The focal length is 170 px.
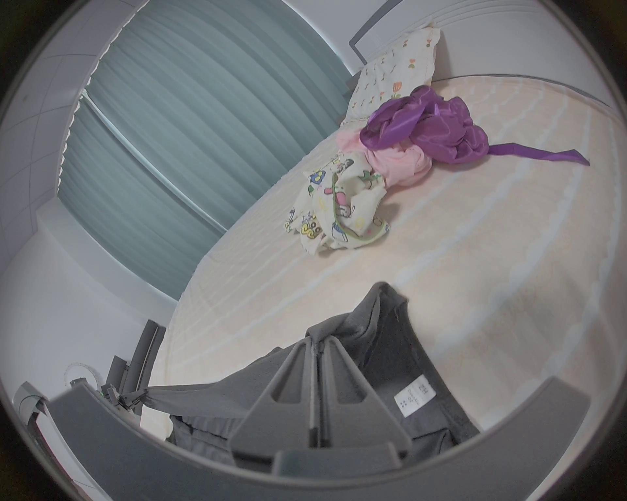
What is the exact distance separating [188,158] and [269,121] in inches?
30.23

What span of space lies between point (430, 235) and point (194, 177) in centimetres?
173.5

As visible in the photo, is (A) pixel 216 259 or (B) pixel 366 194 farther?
(A) pixel 216 259

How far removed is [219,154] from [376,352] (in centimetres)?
162.9

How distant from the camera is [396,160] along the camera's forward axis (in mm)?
213

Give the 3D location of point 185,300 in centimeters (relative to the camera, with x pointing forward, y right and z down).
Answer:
(87.2, -78.4, 30.6)

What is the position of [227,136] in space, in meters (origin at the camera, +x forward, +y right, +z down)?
(1.126, -0.694, -0.934)

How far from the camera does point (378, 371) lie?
0.116 m

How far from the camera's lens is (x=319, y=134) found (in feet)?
4.135

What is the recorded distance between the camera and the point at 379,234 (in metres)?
0.210

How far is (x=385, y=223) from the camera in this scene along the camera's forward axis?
0.702 feet

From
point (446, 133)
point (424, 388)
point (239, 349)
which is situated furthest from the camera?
point (239, 349)

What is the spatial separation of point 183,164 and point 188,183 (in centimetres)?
17.6

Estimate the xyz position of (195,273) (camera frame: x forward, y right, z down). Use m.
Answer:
(1.184, -0.937, 0.178)

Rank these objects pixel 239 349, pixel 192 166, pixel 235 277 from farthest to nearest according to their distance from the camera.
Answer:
pixel 192 166
pixel 235 277
pixel 239 349

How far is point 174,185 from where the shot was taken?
4.056 feet

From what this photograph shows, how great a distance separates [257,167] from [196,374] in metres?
1.452

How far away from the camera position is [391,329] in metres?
0.133

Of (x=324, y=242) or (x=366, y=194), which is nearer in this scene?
(x=366, y=194)

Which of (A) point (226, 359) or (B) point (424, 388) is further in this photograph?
(A) point (226, 359)

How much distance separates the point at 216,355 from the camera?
0.306m

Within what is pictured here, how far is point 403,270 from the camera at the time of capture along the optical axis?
17.3 centimetres

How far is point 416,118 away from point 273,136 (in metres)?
1.352
